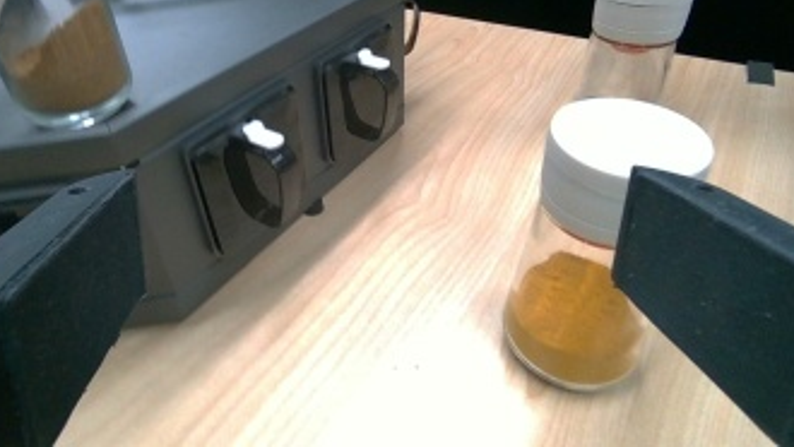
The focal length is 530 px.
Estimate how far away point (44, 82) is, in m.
0.263
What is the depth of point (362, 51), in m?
0.363
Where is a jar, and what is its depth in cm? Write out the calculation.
Pixel: (576, 328)
Opposite edges: (545, 378), (644, 104)
Apparent size = √((644 − 545)² + (378 − 104)²) = 291 px
Real size ≈ 14.1 cm
Depth = focal length × real size ÷ apparent size = 530 × 14.1 ÷ 291 = 25.7 cm
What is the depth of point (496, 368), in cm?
27.5
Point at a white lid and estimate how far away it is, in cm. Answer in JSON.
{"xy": [609, 133], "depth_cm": 21.6}
